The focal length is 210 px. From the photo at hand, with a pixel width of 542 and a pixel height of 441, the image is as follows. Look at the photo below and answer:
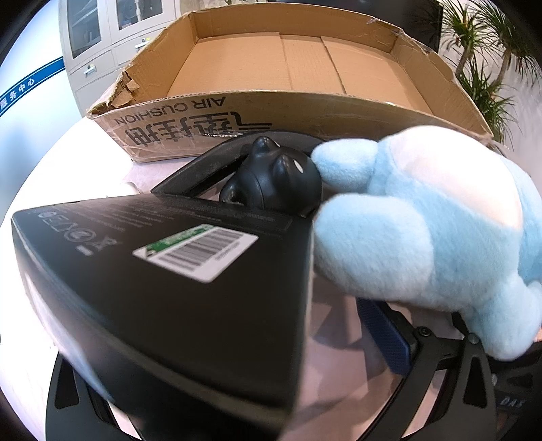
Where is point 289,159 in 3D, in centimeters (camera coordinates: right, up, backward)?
(0.9, 3.2, -9.8)

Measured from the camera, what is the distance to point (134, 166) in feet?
0.626

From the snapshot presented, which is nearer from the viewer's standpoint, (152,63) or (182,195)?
(182,195)

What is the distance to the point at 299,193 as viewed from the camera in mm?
100

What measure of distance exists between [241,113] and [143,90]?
148 mm

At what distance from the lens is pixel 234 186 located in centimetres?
11.5

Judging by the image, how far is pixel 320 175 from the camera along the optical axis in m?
0.108

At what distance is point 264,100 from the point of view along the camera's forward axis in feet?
0.343

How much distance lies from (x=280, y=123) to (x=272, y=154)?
38 millimetres

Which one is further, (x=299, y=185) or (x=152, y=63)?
(x=152, y=63)

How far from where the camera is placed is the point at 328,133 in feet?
0.447

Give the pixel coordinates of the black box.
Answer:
[176,292]

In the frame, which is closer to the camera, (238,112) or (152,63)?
(238,112)

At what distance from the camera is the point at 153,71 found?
170mm

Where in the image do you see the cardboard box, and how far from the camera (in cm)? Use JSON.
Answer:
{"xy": [305, 68], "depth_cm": 23.4}

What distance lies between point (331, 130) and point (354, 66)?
242mm

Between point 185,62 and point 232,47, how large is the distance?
8.4cm

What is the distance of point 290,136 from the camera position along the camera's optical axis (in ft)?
0.413

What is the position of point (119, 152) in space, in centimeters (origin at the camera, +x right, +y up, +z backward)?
(-20.6, 9.8, -21.7)
